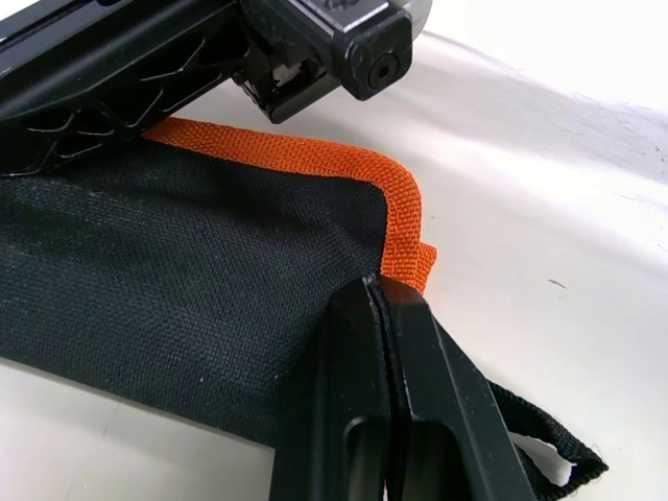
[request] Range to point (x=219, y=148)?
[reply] approximately 4.5 inches
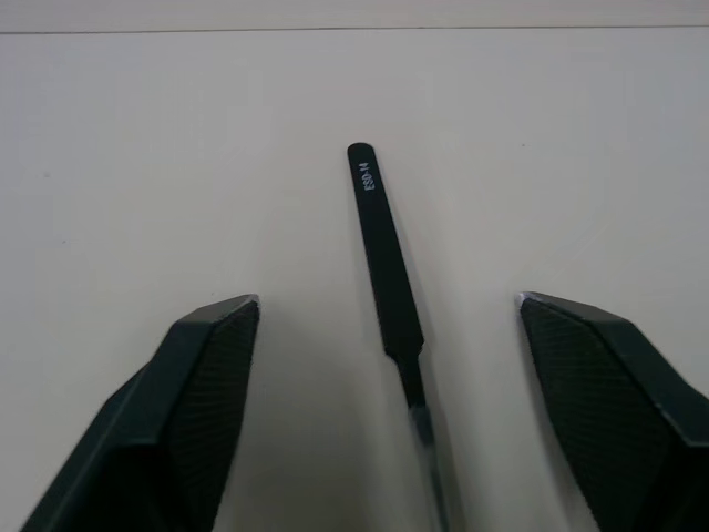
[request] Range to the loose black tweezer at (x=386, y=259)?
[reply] approximately 4.2 inches
